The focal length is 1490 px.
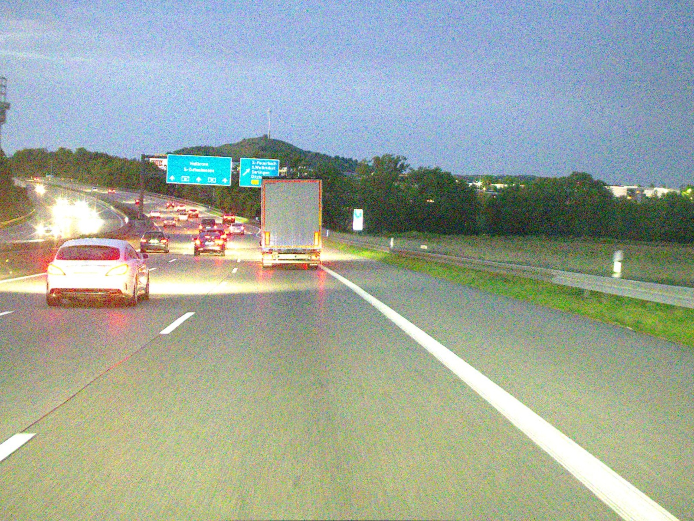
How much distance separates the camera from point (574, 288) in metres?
35.1

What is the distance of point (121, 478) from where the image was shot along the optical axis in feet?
30.2

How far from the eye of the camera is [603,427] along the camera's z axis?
38.9ft

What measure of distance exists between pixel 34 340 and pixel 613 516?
1378cm

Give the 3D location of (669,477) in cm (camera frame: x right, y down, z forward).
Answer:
(202, 135, 936)

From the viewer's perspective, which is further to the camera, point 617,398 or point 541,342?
point 541,342

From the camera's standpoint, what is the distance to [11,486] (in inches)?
349

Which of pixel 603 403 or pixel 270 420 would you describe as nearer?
pixel 270 420

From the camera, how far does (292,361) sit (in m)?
17.7

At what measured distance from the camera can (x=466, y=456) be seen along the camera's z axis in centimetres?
1031

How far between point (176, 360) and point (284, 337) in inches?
160

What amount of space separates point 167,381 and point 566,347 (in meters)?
6.79

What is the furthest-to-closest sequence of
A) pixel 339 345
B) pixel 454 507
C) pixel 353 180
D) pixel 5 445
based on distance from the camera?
pixel 353 180, pixel 339 345, pixel 5 445, pixel 454 507

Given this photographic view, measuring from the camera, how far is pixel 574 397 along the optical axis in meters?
14.0

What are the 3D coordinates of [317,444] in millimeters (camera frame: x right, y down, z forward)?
(-214, 1314, 10709)

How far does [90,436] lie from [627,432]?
4.11 m

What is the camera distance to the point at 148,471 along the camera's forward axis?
31.5 feet

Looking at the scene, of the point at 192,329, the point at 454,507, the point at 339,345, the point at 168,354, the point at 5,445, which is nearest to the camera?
the point at 454,507

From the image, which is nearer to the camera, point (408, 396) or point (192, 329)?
point (408, 396)

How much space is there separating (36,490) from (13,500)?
0.36m

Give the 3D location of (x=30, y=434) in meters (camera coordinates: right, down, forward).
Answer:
(-2.40, 1.31, 11.25)

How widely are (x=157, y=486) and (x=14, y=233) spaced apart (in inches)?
1992

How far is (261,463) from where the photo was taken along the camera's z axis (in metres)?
9.85
